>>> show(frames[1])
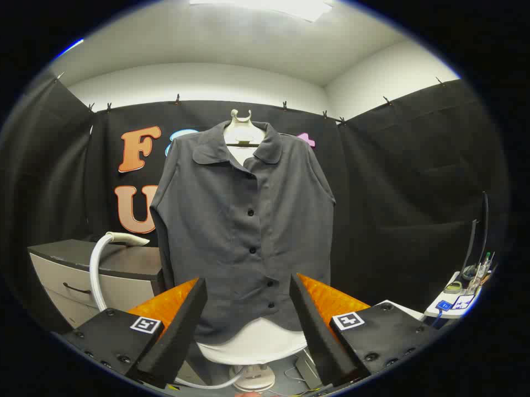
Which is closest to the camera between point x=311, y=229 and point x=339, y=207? Should be point x=311, y=229.
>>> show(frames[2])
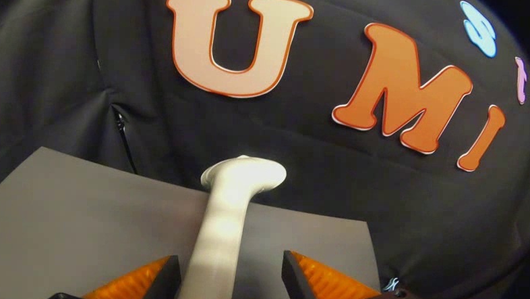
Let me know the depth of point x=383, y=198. Close to 64.3 centimetres.
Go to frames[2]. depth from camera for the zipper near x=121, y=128 Somewhere near 68.4 centimetres.
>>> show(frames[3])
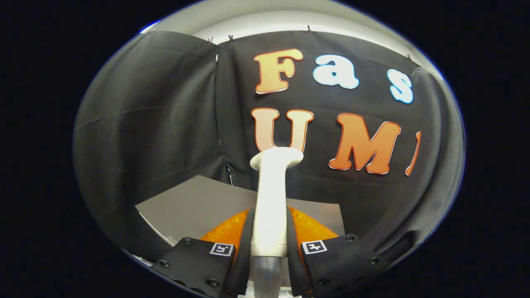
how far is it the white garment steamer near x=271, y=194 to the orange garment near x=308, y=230 They're about 5.7 centimetres apart.
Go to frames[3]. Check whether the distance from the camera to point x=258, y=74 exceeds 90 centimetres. no
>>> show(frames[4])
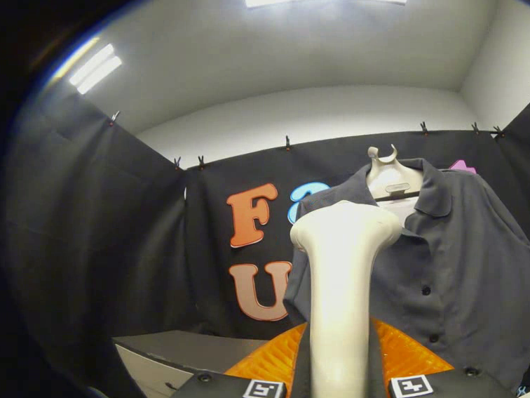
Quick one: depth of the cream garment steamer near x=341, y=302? Roughly 10.7 centimetres.
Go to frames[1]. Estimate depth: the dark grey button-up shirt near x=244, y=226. Roughly 40.2 centimetres.
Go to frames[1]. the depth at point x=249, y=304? The depth is 36.2 centimetres.
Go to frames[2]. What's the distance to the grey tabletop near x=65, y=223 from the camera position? Its depth is about 14.9 centimetres.
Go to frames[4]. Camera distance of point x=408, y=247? Depth: 30.2 centimetres.
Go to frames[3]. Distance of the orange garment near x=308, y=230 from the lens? I'd estimate 9.1 centimetres.
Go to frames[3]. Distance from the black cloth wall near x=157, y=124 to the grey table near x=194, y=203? roughly 47.6 centimetres
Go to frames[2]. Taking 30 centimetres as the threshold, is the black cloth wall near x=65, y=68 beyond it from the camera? yes
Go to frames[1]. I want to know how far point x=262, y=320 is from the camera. 36.8 centimetres or so.
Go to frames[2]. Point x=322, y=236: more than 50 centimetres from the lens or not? no
